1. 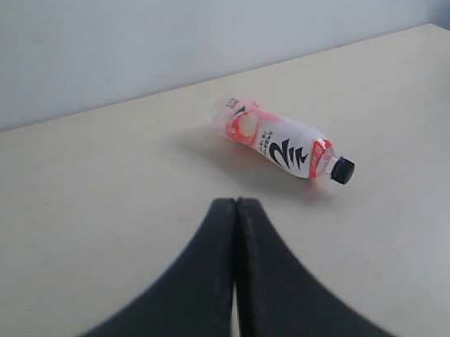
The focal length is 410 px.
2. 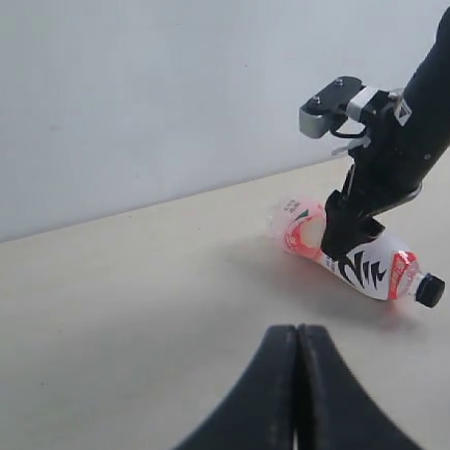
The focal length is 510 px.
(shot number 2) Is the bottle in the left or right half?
right

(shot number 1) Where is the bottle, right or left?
right

